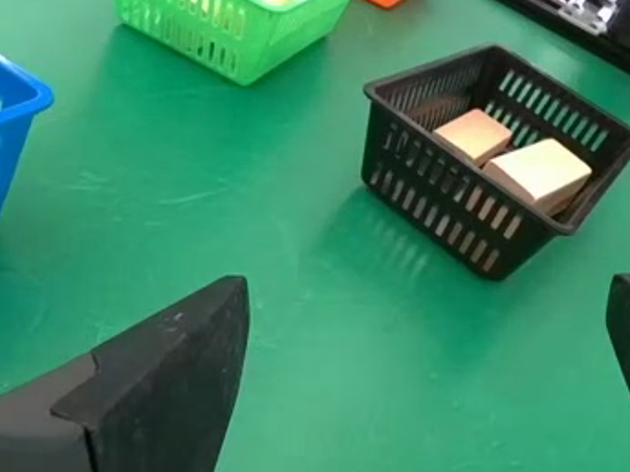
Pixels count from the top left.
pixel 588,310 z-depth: 290 mm.
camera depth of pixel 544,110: 357 mm.
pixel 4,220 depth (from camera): 226 mm.
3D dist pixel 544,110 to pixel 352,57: 140 mm.
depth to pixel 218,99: 326 mm.
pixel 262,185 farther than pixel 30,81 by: 91 mm.
